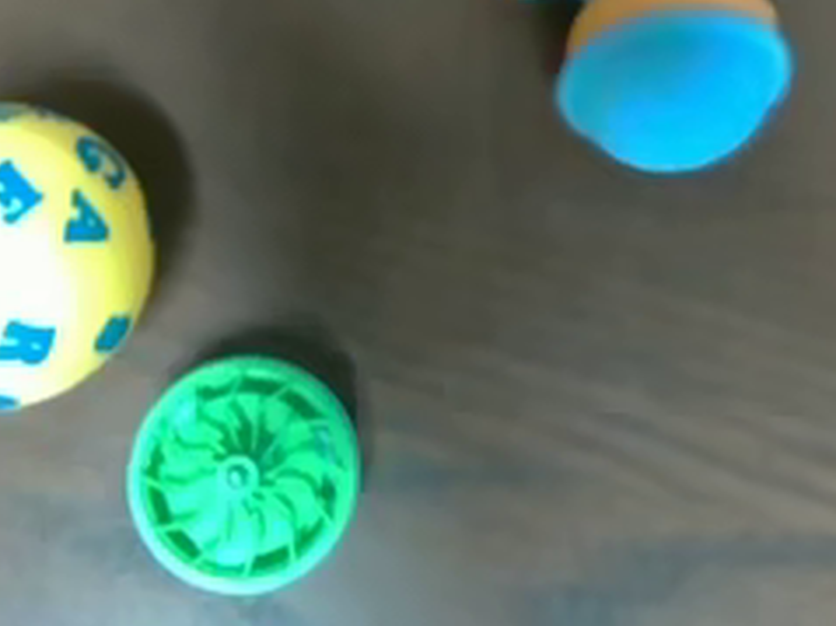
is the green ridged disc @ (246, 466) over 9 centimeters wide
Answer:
no
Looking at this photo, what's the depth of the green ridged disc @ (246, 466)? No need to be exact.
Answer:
25 centimeters
